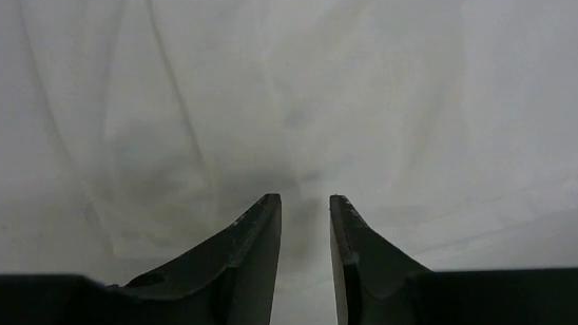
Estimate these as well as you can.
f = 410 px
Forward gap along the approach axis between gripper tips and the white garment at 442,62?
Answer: 7.0 cm along the approach axis.
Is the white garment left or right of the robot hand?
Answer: Right, no doubt.
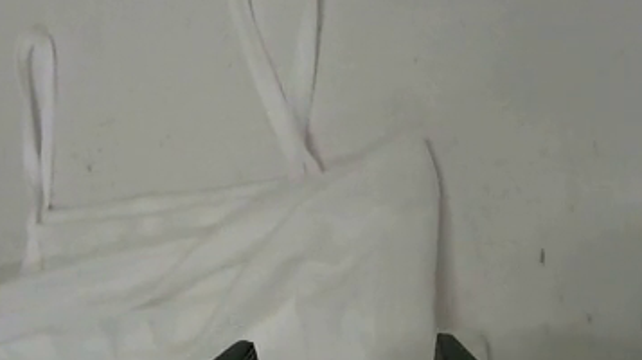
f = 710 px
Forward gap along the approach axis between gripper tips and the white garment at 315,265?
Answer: 7.6 cm along the approach axis.
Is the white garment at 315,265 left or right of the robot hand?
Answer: Left, no doubt.
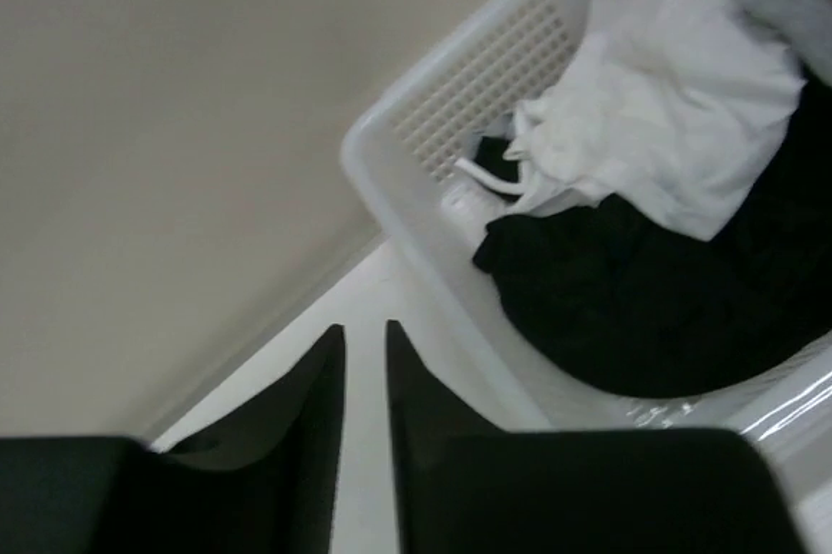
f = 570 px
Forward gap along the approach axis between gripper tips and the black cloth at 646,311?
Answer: 10.6 cm along the approach axis.
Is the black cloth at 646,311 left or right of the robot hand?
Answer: Right, no doubt.
